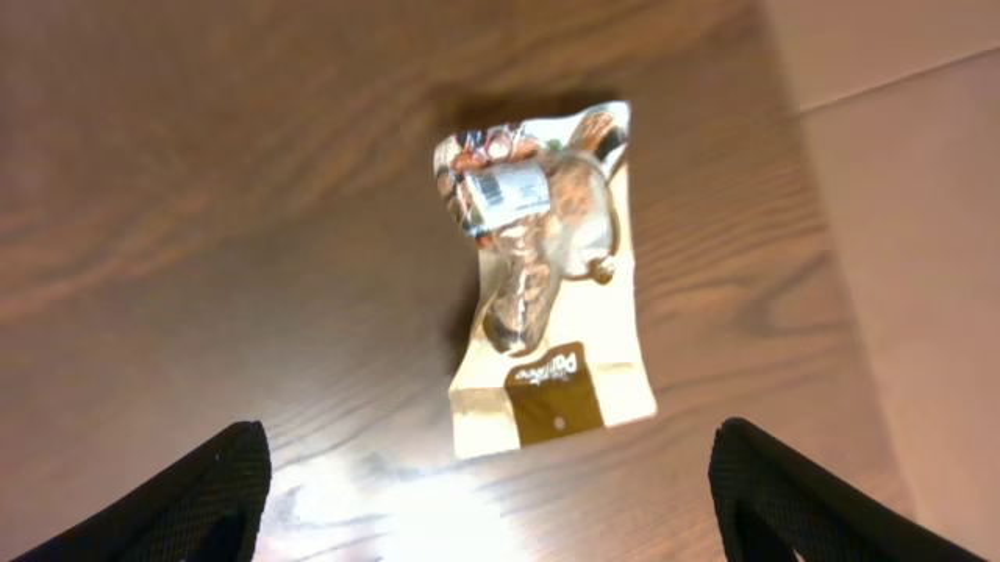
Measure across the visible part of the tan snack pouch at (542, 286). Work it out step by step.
Actual size ≈ 21.8 cm
Edge pixels: (527, 120), (556, 437)
Size in pixels = √((556 − 527)² + (437 − 120)²) = 318 px
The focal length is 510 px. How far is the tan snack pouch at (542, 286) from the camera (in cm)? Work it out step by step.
Distance = focal length × actual size / size in pixels = 510 × 21.8 / 318 = 35.0 cm
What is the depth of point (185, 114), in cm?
33.2
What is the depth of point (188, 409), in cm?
34.9
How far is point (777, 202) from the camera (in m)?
0.396
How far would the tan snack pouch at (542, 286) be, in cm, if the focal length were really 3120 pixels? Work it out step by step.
Distance = focal length × actual size / size in pixels = 3120 × 21.8 / 318 = 213.9 cm
